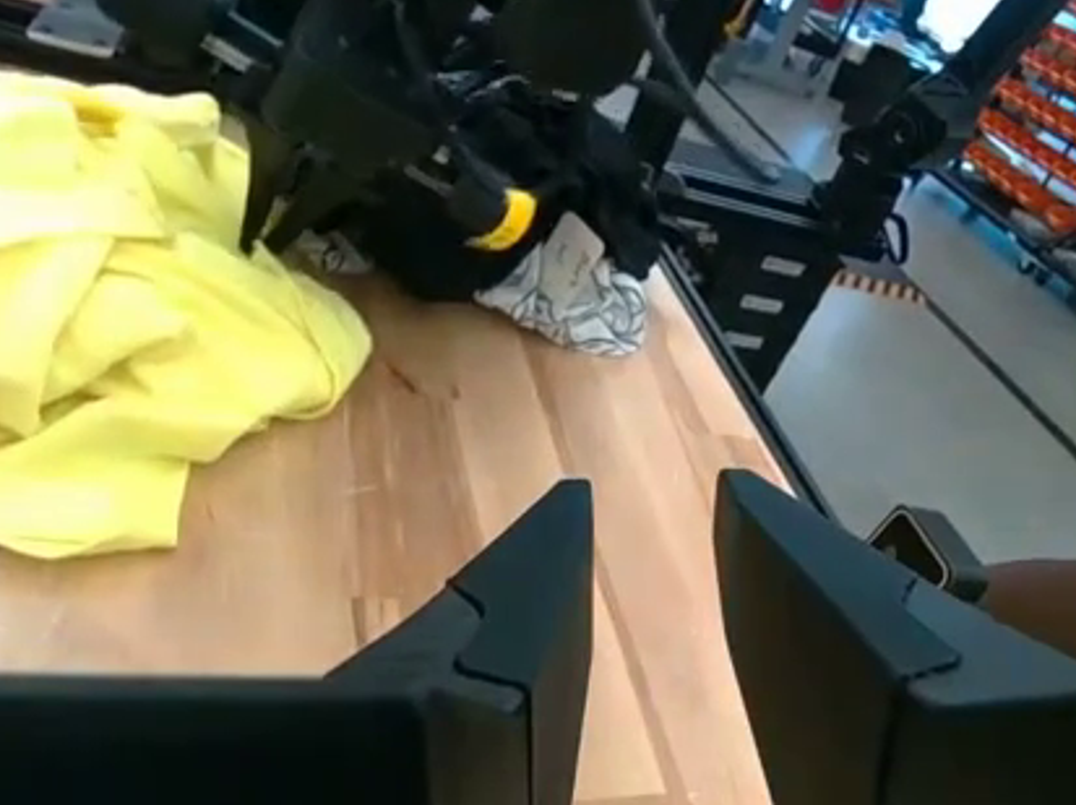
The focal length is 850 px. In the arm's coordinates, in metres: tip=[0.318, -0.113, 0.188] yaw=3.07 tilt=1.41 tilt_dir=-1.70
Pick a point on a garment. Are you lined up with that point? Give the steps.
Garment: at (32, 326)
Going straight down, the gripper lands: below the image
Offset right in the image ≈ -0.162 m
Offset up in the image ≈ 0.162 m
Image right, in the arm's axes = (cos(yaw), sin(yaw)) = (cos(3.07), sin(3.07)) = (-0.997, 0.072)
Image up, in the arm's axes = (-sin(yaw), cos(yaw)) = (-0.072, -0.997)
Move = offset right × image right + offset up × image up = -0.162 × (-0.997, 0.072) + 0.162 × (-0.072, -0.997) = (0.150, -0.173) m
New position = tip + move = (0.318, -0.113) + (0.150, -0.173) = (0.468, -0.286) m
Length of the move = √(0.150² + (-0.173)²) = 0.229 m
Lined up (within 0.02 m)? 0.229 ≥ 0.02, so no
